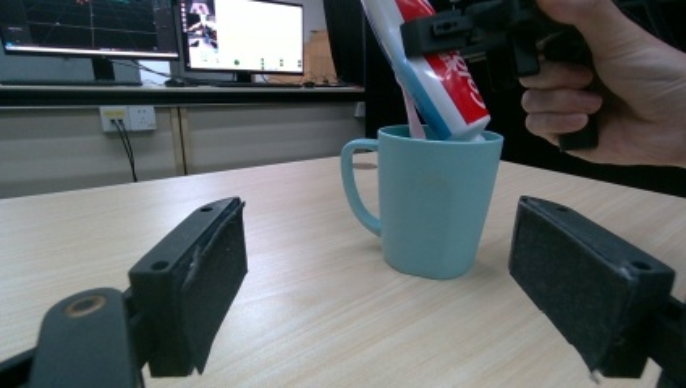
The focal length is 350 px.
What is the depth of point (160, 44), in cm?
158.0
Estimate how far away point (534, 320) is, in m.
0.212
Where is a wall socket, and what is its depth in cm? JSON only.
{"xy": [135, 117], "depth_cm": 127.2}
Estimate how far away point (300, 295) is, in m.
0.233
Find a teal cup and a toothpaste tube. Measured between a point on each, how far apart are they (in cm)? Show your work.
Teal cup: at (437, 173), depth ≈ 22.2 cm
Toothpaste tube: at (434, 76), depth ≈ 23.2 cm
Offset in the image plane ≈ 6.5 cm
Depth offset = 23.2 - 22.2 = 1.0 cm
Distance = √(offset in the image plane² + depth offset²) = √(6.5² + 1.0²) = 6.6 cm
